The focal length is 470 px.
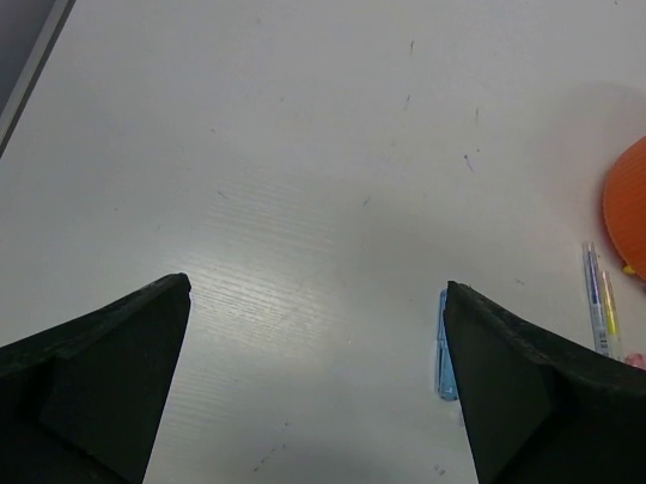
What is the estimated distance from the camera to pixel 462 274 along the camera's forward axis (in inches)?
14.93

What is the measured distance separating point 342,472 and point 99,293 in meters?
0.222

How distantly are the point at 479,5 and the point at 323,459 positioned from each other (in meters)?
0.427

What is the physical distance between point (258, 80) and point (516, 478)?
1.239 ft

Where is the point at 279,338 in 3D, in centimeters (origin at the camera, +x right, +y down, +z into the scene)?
(-3.3, 7.3, 35.6)

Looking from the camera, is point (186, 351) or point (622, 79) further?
point (622, 79)

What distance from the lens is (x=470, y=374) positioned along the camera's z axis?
4.67 inches

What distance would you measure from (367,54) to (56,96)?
0.267 m

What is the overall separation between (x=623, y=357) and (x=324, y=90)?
334mm

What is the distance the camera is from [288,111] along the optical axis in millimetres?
401

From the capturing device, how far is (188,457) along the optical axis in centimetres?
33.2

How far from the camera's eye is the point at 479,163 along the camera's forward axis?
0.404 meters

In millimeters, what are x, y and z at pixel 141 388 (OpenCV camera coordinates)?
(-45, 36, 116)

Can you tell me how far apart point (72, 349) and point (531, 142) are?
1.361ft

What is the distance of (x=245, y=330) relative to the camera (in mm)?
355

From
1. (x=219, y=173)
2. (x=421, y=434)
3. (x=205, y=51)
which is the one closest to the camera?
(x=421, y=434)

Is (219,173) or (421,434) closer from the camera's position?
(421,434)

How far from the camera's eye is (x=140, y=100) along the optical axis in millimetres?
392

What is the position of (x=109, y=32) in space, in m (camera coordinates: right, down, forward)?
(-0.185, -0.181, 0.405)

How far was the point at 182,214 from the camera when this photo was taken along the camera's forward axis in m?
0.372

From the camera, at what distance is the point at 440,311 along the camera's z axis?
370mm

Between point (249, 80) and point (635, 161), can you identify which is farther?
point (249, 80)

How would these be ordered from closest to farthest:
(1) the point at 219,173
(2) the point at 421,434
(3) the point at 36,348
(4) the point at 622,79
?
(3) the point at 36,348 < (2) the point at 421,434 < (1) the point at 219,173 < (4) the point at 622,79
